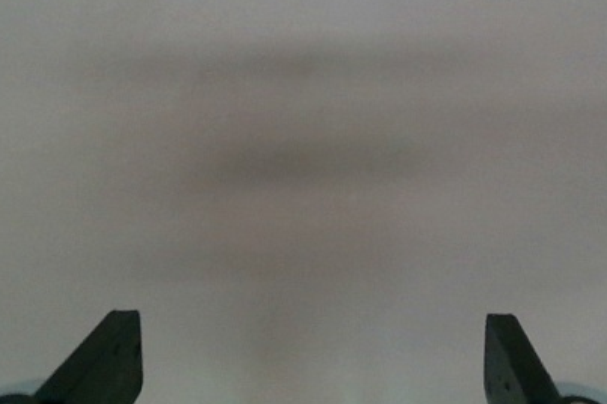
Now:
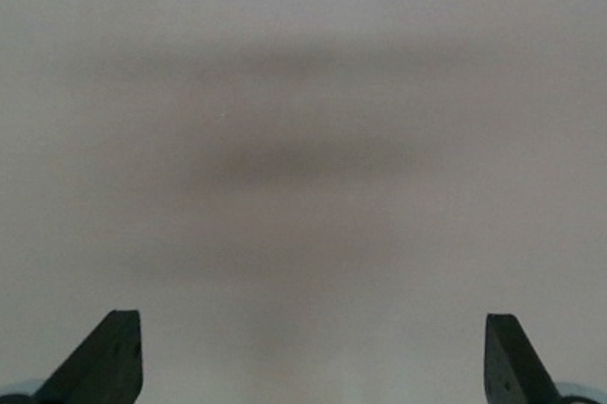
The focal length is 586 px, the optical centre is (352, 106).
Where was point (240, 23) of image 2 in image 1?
[242, 23]
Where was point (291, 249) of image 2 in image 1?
[291, 249]
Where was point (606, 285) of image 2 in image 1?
[605, 287]
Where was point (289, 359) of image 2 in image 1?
[289, 359]
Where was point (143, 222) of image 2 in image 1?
[144, 221]
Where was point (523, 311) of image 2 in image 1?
[522, 312]
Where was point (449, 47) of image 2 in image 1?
[450, 48]
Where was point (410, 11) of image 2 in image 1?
[412, 12]
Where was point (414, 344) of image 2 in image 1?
[414, 345]
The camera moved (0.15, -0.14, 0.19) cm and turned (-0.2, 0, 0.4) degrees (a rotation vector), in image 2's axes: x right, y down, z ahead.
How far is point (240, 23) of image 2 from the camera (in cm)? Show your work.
In image 1: (242, 23)
Lens distortion: small
With the camera's turn undone = (242, 23) rotated by (0.2, 0, -0.4) degrees = (241, 22)
Shift in x = 241 - 240 = 1 px, too small to triangulate
Depth ≈ 53.0 cm
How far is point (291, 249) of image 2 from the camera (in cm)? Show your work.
In image 1: (291, 249)
Lens distortion: small
With the camera's turn undone = (291, 249) rotated by (0.2, 0, -0.4) degrees = (292, 247)
Shift in y = 247 - 249 = -2 px, too small to triangulate
Depth ≈ 60.0 cm
